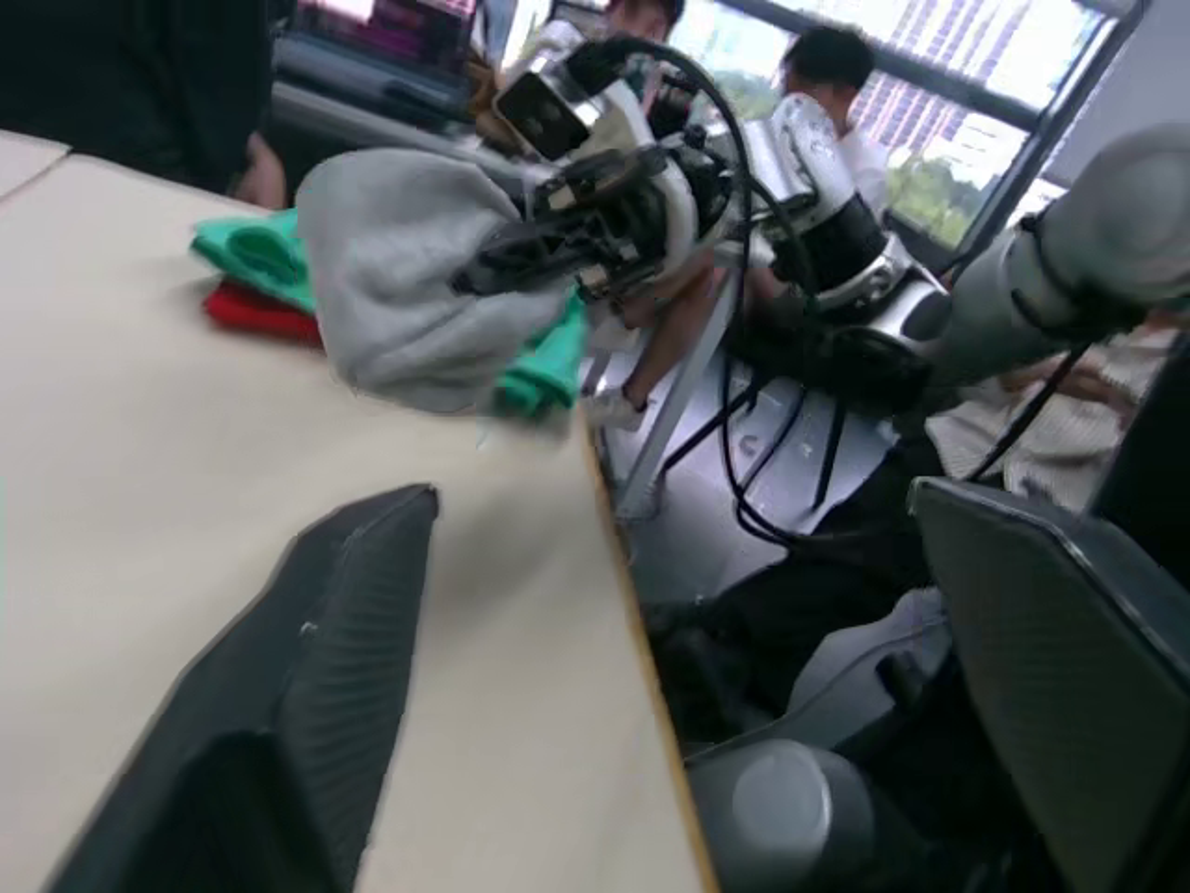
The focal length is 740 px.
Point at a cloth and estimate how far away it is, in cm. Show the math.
Pixel: (391, 218)
Edges: (409, 151), (468, 408)
Size in the image = √((468 − 409)² + (408 − 151)²) = 264 px
True size ≈ 10.3 cm
Distance = focal length × true size / size in the image = 740 × 10.3 / 264 = 28.9 cm
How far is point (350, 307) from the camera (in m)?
0.26
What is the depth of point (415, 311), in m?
0.27
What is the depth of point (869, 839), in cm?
41.0
